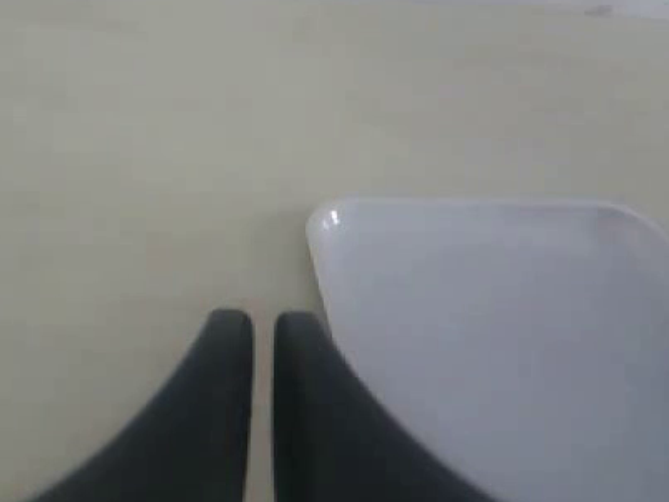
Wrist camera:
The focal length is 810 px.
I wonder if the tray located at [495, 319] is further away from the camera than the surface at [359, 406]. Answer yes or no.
Yes.
